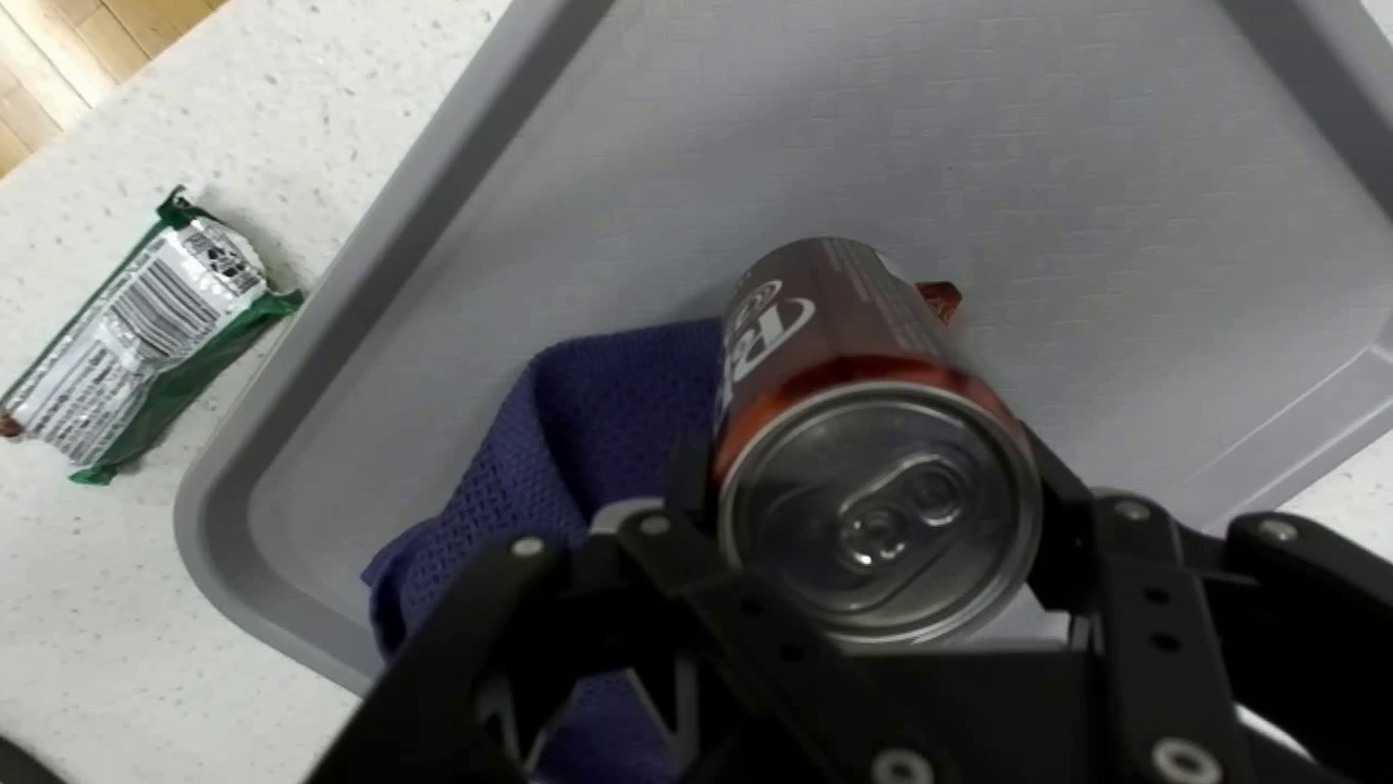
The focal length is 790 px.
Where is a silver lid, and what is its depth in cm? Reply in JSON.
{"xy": [883, 486], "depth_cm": 14.0}
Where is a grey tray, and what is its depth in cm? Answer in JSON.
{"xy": [1105, 159], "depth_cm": 25.0}
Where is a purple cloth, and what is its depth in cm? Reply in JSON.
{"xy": [612, 393], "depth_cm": 27.1}
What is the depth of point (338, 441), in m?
0.30
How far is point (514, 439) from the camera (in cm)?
24.4
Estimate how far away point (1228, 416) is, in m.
0.29
